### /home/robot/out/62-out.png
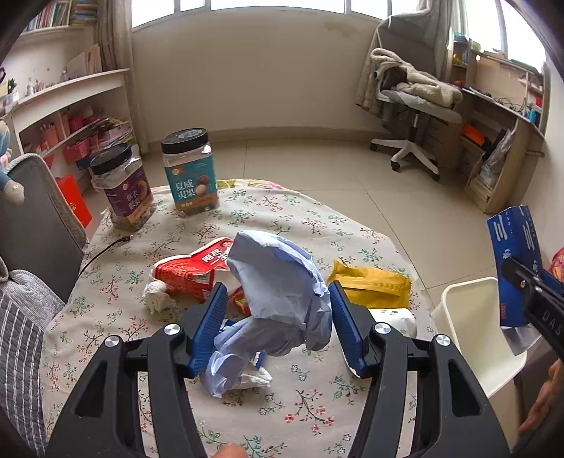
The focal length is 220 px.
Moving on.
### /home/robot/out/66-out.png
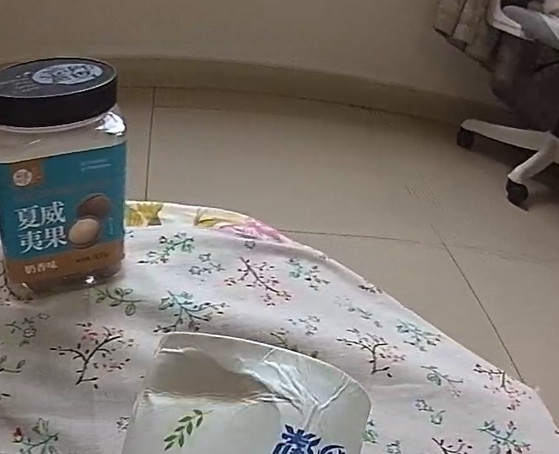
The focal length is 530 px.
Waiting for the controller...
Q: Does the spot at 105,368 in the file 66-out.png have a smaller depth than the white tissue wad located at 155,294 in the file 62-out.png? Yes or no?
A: No
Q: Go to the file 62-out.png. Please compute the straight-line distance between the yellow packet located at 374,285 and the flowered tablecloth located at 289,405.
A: Around 0.190 m
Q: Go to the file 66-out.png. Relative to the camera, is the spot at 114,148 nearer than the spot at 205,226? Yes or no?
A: Yes
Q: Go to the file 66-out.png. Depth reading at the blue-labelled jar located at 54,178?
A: Around 0.321 m
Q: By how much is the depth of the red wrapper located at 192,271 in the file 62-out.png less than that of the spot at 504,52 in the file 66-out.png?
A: 1.281 m
